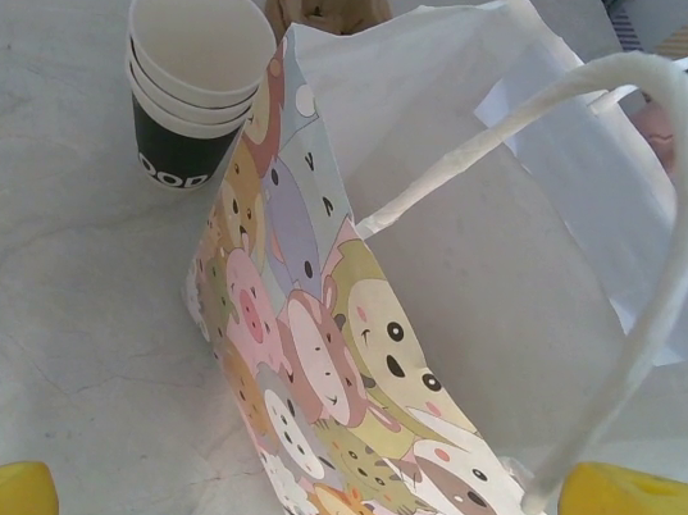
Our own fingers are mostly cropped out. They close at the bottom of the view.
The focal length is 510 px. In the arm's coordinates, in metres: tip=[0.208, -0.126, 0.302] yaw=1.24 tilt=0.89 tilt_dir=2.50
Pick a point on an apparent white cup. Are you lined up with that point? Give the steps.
Apparent white cup: pixel (204, 42)
Going straight down, the gripper lands at: (155, 498)
Gap right in the picture ≈ -0.012 m (measured in the arm's xy plane; from this camera angle, the point appears right of the landing spot)
Gap up in the picture ≈ 0.250 m
Picture right, in the arm's axes = (cos(yaw), sin(yaw)) = (cos(1.24), sin(1.24)) = (0.325, 0.946)
Picture up, in the arm's axes = (-sin(yaw), cos(yaw)) = (-0.946, 0.325)
Move = gap right * picture right + gap up * picture up = -0.012 * (0.325, 0.946) + 0.250 * (-0.946, 0.325) = (-0.240, 0.070) m
Goal = tip + move = (0.208, -0.126) + (-0.240, 0.070) = (-0.032, -0.056) m
Length of the move = sqrt((-0.240)^2 + 0.070^2) = 0.250 m
Lined up (within 0.02 m)? 0.250 >= 0.02, so no
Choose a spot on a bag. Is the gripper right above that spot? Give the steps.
Bag: pixel (372, 455)
Going straight down, the gripper lands at: (155, 498)
Gap right in the picture ≈ 0.058 m
Gap up in the picture ≈ 0.013 m
Picture right, in the arm's axes = (cos(yaw), sin(yaw)) = (cos(1.24), sin(1.24)) = (0.325, 0.946)
Picture up, in the arm's axes = (-sin(yaw), cos(yaw)) = (-0.946, 0.325)
Move = gap right * picture right + gap up * picture up = 0.058 * (0.325, 0.946) + 0.013 * (-0.946, 0.325) = (0.007, 0.059) m
Goal = tip + move = (0.208, -0.126) + (0.007, 0.059) = (0.215, -0.067) m
Length of the move = sqrt(0.007^2 + 0.059^2) = 0.059 m
Lined up (within 0.02 m)? 0.059 >= 0.02, so no
